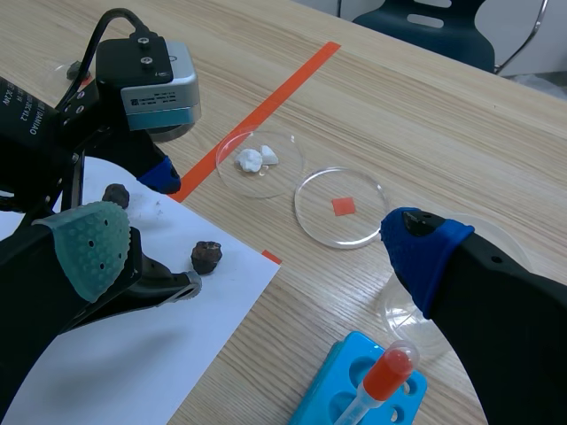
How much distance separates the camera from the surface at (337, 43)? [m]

0.478 m

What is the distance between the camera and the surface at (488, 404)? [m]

0.078 m

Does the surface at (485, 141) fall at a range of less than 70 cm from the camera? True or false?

True

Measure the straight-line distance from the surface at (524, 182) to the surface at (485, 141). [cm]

6.3 cm

